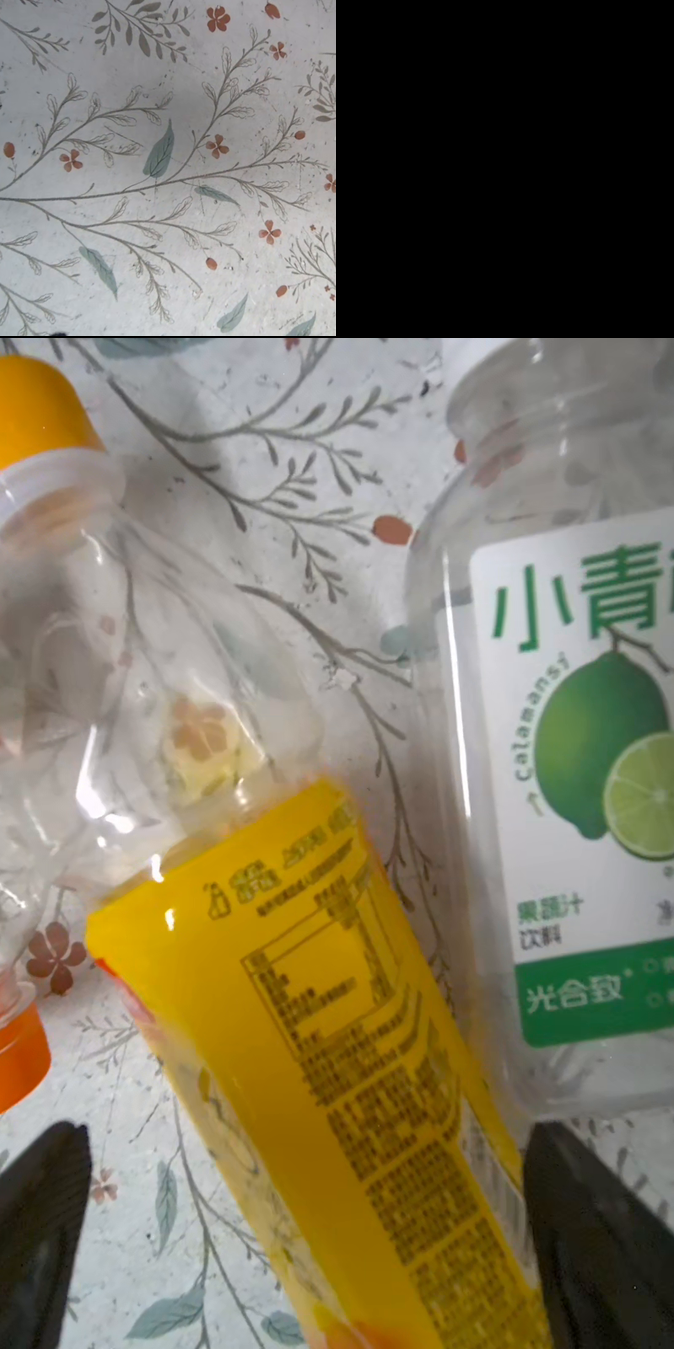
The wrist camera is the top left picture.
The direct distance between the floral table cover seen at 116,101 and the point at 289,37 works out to 0.123 m.
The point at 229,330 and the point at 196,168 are 0.096 m apart.
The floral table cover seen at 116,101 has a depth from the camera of 0.208 m.
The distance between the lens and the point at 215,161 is 0.207 m.
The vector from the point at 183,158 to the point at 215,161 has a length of 0.020 m.
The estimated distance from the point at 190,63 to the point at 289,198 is 0.105 m.
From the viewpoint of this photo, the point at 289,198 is 0.206 m away.
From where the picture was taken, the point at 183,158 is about 0.207 m away.
